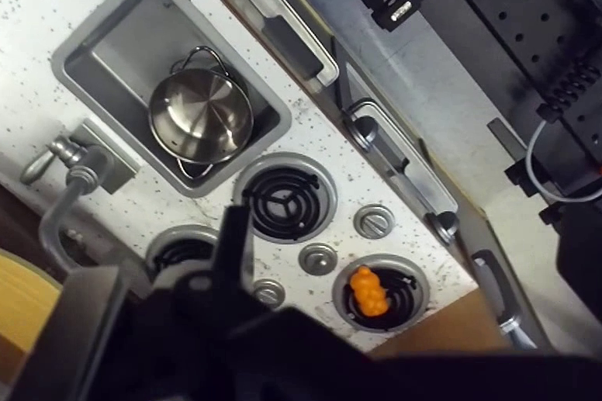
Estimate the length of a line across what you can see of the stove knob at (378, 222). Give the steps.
Physical size ≈ 5.3 cm
Opposite edges: (354, 222), (394, 222)
Size in pixels = 394 − 354 = 40 px
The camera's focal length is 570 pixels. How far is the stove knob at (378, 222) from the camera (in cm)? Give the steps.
Depth = focal length × physical size / size in pixels = 570 × 5.3 / 40 = 75.5 cm
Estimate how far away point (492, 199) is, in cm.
142.2
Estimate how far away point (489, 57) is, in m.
0.568
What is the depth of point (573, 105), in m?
0.565
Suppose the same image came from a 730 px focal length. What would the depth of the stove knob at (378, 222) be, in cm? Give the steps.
Depth = focal length × physical size / size in pixels = 730 × 5.3 / 40 = 96.7 cm
